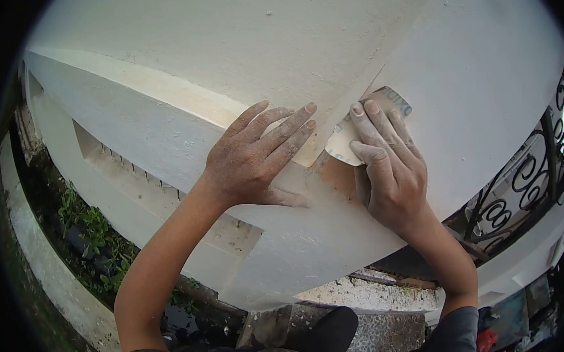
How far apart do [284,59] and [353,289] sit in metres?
0.822

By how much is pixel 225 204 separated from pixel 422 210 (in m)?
0.222

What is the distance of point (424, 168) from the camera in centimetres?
14.8

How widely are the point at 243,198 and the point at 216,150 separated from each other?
0.211 feet

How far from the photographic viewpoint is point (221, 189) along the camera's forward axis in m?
0.220

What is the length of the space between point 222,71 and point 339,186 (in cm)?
21.2

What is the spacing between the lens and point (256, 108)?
199 mm

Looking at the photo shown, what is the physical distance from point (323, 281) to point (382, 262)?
34.0cm

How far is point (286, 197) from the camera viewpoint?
242 millimetres

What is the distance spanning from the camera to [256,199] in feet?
0.753

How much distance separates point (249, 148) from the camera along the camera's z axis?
19.6 cm

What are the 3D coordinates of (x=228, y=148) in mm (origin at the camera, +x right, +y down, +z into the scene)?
(-57, -29, 200)

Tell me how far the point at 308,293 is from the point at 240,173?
59.8cm

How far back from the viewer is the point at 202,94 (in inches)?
9.38

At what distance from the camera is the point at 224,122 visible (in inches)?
8.53

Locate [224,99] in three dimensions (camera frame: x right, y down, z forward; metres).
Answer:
(-0.080, -0.105, 0.247)

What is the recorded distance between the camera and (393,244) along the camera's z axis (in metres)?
0.299

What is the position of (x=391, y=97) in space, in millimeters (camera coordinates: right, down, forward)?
(94, -70, 143)
